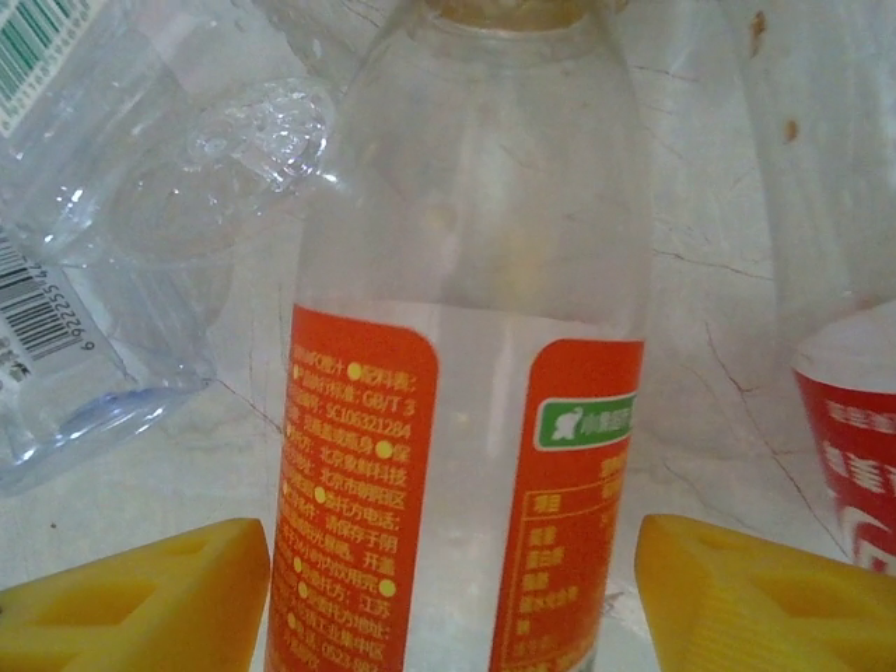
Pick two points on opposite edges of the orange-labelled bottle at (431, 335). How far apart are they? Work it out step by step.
Actual span ≈ 5.3 cm
Edges: (291, 325), (643, 352)
Span in the image = sqrt((643 - 291)^2 + (352 - 325)^2) = 353 px
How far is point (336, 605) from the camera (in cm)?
7.2
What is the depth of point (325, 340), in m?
0.075
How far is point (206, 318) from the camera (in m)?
0.143
